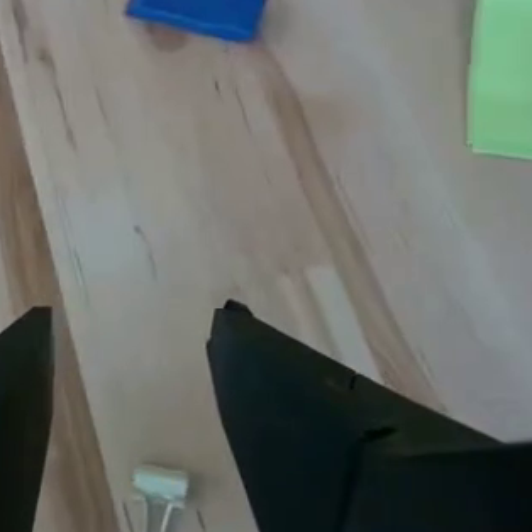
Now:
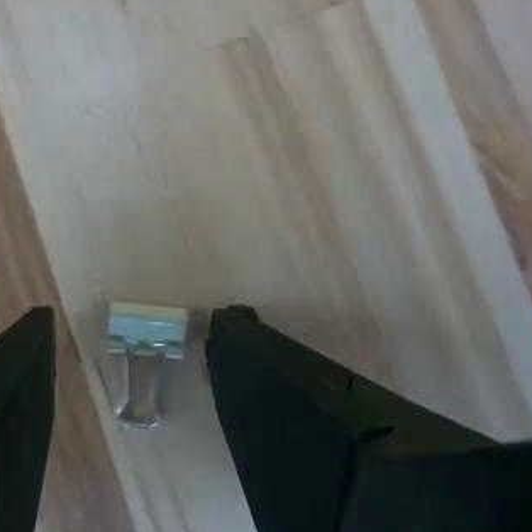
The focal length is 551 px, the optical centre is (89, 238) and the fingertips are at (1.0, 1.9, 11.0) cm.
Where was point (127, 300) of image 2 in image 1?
[147, 462]
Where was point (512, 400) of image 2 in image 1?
out of view
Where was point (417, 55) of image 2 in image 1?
[341, 310]
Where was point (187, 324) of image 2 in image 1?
[187, 483]
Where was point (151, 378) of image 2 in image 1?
[163, 521]
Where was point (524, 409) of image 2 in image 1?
out of view
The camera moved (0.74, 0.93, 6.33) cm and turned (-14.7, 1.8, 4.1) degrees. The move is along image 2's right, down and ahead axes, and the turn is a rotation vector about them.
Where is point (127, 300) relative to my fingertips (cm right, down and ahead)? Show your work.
In image 1: (147, 462)
Lens distortion: small
Corrected for the turn = (147, 462) rotated by (14.7, -1.8, -4.1) degrees = (136, 306)
Disparity in x = 136 - 127 = 9 px, too small to triangulate
Depth by eye ≈ 11.1 cm
Right of the camera = (x - centre x) * depth / focal length = (127 - 89) * 11.1 / 551 = 0.8 cm
Down from the camera = (y - centre y) * depth / focal length = (300 - 238) * 11.1 / 551 = 1.2 cm
Offset = (right, down, depth) - fingertips = (0.8, 1.2, 11.1) - (1.0, 1.9, 11.0) = (-0.2, -0.7, 0.1) cm
Between the fingers? yes
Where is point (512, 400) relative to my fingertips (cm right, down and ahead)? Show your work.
In image 1: out of view, so can't triangulate
Depth by eye ≈ 10.4 cm
Right of the camera = (x - centre x) * depth / focal length = (512 - 89) * 10.4 / 551 = 8.0 cm
Down from the camera = (y - centre y) * depth / focal length = (400 - 238) * 10.4 / 551 = 3.1 cm
Offset = (right, down, depth) - fingertips = (8.0, 3.1, 10.4) - (1.0, 1.9, 11.0) = (7.0, 1.2, -0.6) cm
Between the fingers? no
